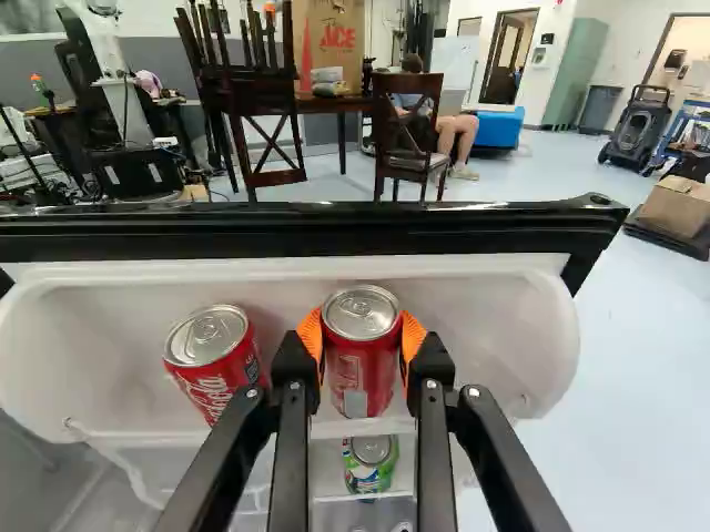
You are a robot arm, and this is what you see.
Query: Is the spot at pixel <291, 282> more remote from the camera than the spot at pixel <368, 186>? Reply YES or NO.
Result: NO.
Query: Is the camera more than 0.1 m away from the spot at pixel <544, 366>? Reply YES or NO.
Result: YES.
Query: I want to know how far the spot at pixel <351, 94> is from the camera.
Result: 2.03 m.
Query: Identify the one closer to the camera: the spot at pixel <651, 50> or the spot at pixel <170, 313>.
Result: The spot at pixel <170, 313>.
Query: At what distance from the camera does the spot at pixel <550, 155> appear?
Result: 3.86 m.
